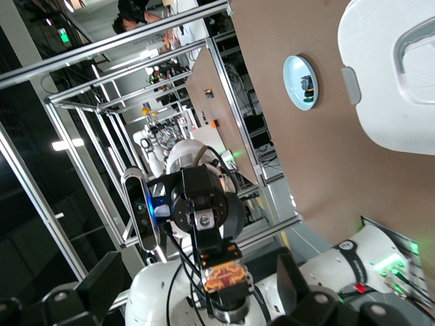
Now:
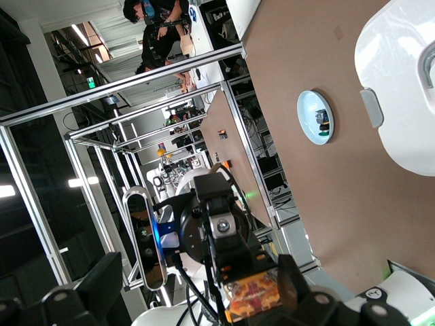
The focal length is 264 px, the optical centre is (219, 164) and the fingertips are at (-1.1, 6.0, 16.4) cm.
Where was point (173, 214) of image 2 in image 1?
[165, 190]
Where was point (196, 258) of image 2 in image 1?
[184, 229]
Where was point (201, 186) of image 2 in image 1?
[188, 183]
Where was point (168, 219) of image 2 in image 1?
[160, 193]
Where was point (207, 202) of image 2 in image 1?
[193, 199]
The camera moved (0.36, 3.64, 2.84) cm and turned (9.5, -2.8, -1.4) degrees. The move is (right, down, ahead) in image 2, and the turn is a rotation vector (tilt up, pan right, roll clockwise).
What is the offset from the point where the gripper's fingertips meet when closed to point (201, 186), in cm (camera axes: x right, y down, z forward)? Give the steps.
In image 1: (188, 183)
Lens distortion: small
Without the rotation = (188, 183) rotated by (-9.5, 2.8, 1.4) degrees = (199, 227)
Disparity in y = 227 − 186 = 41 px
Pixels from centre = 227 − 164 = 63 px
Depth = (focal length × move down − pixels from centre × move ahead) ÷ disparity = (264 × 3.64 − 63 × 2.84) ÷ 41 = (960.96 − 178.92) ÷ 41 = 782.04 ÷ 41 = 19.1 cm
Right of the camera = (x − centre x) × depth ÷ focal length = (201 − 219) × 19.1 ÷ 264 = -1.3 cm
Down from the camera = (y − centre y) × depth ÷ focal length = (186 − 164) × 19.1 ÷ 264 = 1.6 cm
Offset = (right, down, depth) − fingertips = (-1.3, 1.6, 19.1) − (-1.1, 6.0, 16.4) = (-0.2, -4.4, 2.7) cm
Between the fingers? no
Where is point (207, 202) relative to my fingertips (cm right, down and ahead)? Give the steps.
In image 1: (193, 199)
Lens distortion: small
Without the rotation = (193, 199) rotated by (-9.5, 2.8, 1.4) degrees = (204, 244)
Disparity in y = 244 − 202 = 42 px
Pixels from centre = 244 − 164 = 80 px
Depth = (focal length × move down − pixels from centre × move ahead) ÷ disparity = (264 × 3.64 − 80 × 2.84) ÷ 42 = (960.96 − 227.2) ÷ 42 = 733.76 ÷ 42 = 17.5 cm
Right of the camera = (x − centre x) × depth ÷ focal length = (207 − 219) × 17.5 ÷ 264 = -0.8 cm
Down from the camera = (y − centre y) × depth ÷ focal length = (202 − 164) × 17.5 ÷ 264 = 2.5 cm
Offset = (right, down, depth) − fingertips = (-0.8, 2.5, 17.5) − (-1.1, 6.0, 16.4) = (0.3, -3.5, 1.1) cm
Between the fingers? no
